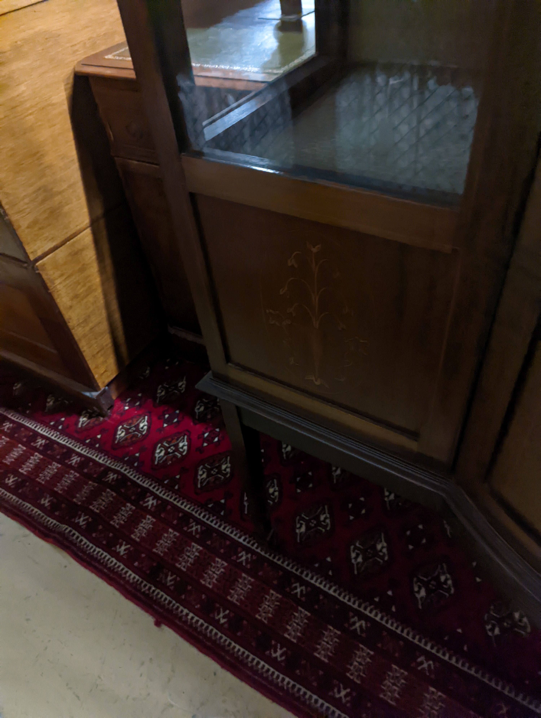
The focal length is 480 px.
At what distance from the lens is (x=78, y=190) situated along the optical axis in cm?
126

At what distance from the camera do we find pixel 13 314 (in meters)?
1.48

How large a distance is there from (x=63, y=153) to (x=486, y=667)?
151cm

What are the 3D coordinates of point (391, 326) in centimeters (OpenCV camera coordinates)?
(14, -4, 56)

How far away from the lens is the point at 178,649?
1.09 metres

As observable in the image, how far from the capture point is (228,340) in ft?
2.53

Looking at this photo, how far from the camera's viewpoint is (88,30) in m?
1.15

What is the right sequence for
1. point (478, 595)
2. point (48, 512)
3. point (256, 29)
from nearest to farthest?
point (256, 29) → point (478, 595) → point (48, 512)

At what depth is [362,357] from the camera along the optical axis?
2.05ft

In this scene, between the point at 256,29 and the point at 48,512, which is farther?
the point at 48,512

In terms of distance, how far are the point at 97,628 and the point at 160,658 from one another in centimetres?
18

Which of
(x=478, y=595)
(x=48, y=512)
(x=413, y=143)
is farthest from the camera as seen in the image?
(x=48, y=512)

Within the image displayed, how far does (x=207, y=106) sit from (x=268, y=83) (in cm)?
12

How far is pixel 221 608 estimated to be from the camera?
44.4 inches

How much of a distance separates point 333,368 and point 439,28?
0.40m

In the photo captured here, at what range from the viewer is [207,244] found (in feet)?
2.11

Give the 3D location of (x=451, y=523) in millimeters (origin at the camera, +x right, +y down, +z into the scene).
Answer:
(250, 227, 661)

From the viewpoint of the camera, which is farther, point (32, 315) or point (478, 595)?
point (32, 315)

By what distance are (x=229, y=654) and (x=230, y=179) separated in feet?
3.29

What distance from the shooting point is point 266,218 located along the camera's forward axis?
0.56 meters

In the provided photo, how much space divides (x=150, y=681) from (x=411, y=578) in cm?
63

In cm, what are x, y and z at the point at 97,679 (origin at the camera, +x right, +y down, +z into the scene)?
(-39, 71, 106)

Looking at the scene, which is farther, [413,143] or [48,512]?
[48,512]
